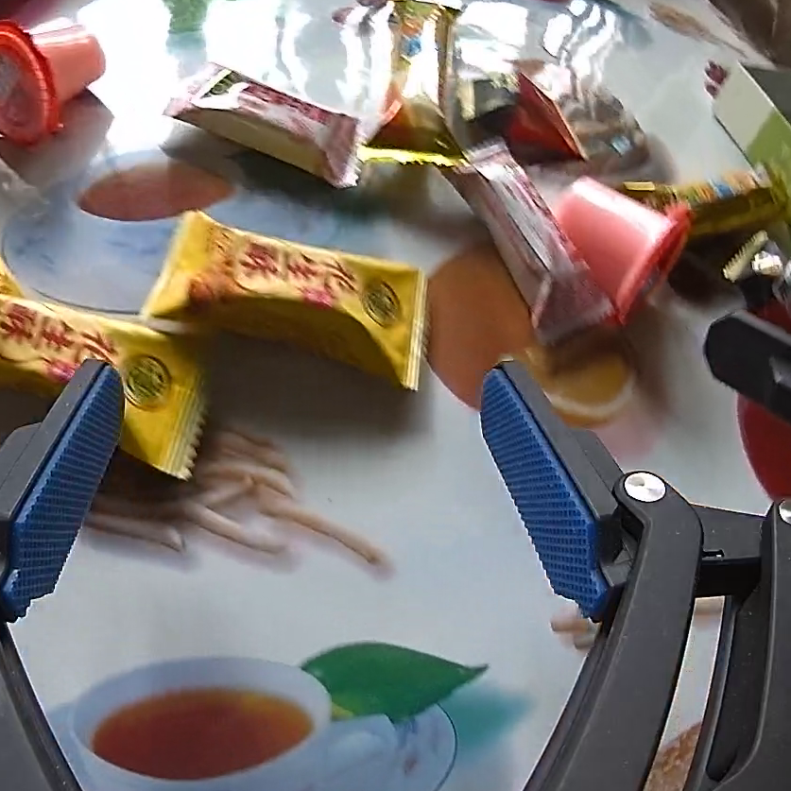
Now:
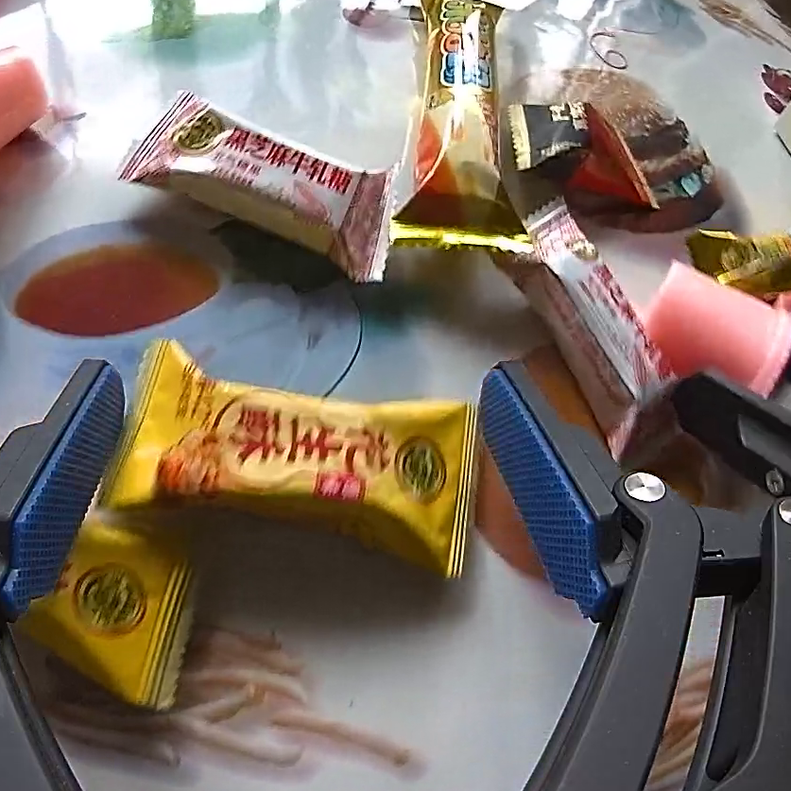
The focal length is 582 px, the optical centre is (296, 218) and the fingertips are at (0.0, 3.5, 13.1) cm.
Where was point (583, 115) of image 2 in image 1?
[517, 83]
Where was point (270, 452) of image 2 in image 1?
[268, 272]
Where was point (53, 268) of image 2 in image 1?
[108, 179]
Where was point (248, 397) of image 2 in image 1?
[254, 238]
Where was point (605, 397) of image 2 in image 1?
[525, 272]
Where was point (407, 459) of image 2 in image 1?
[371, 295]
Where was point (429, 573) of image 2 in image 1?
[390, 385]
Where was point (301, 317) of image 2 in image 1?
[293, 212]
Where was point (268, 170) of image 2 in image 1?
[272, 108]
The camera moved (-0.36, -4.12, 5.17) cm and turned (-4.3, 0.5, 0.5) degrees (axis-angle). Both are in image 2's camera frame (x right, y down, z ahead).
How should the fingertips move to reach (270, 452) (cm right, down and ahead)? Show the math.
Match in image 1: (268, 272)
Lens distortion: small
With the camera's turn undone = (268, 272) rotated by (4.3, -0.5, -0.5) degrees = (263, 228)
Disparity in y = 228 − 452 = -224 px
Pixels from centre = 228 − 218 = 10 px
Depth = (focal length × move down − pixels from centre × move ahead) / disparity = (582 × (-4.12) − 10 × 5.17) / (-224) = (-2397.84 − 51.7) / (-224) = -2449.54 / (-224) = 10.9 cm
Right of the camera ≈ -0.5 cm
Down from the camera ≈ 4.6 cm
Offset = (right, down, depth) − fingertips = (-0.5, 4.6, 10.9) − (0.0, 3.5, 13.1) = (-0.5, 1.1, -2.2) cm
Between the fingers? yes
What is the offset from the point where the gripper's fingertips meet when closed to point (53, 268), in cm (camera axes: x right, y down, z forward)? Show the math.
Match in image 1: (108, 179)
Lens distortion: noticeable, but triangulation still works here
With the camera's turn undone = (108, 179) rotated by (4.3, -0.5, -0.5) degrees = (100, 136)
Disparity in y = 136 − 268 = -132 px
Pixels from centre = 136 − 218 = -82 px
Depth = (focal length × move down − pixels from centre × move ahead) / disparity = (582 × (-4.12) − (-82) × 5.17) / (-132) = (-2397.84 − (-423.94)) / (-132) = -1973.9 / (-132) = 15.0 cm
Right of the camera ≈ -6.7 cm
Down from the camera ≈ 1.4 cm
Offset = (right, down, depth) − fingertips = (-6.7, 1.4, 15.0) − (0.0, 3.5, 13.1) = (-6.7, -2.1, 1.9) cm
Between the fingers? no
